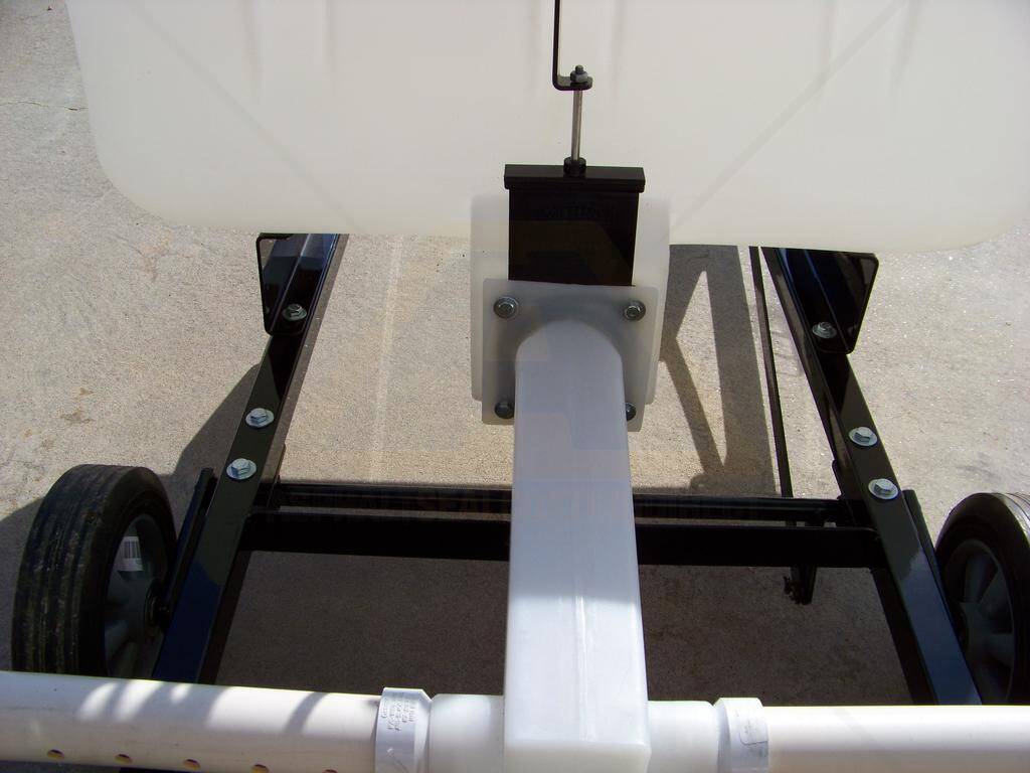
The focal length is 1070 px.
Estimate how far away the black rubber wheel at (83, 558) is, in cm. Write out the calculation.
Opposite edges: (92, 464), (92, 676)
Physical size ≈ 20.8 cm
Apparent size = 676 − 464 = 212 px
Depth = focal length × physical size / apparent size = 1070 × 20.8 / 212 = 105.0 cm
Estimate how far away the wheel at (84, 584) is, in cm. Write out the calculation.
Opposite edges: (93, 464), (93, 677)
Physical size ≈ 20.8 cm
Apparent size = 677 − 464 = 213 px
Depth = focal length × physical size / apparent size = 1070 × 20.8 / 213 = 104.5 cm
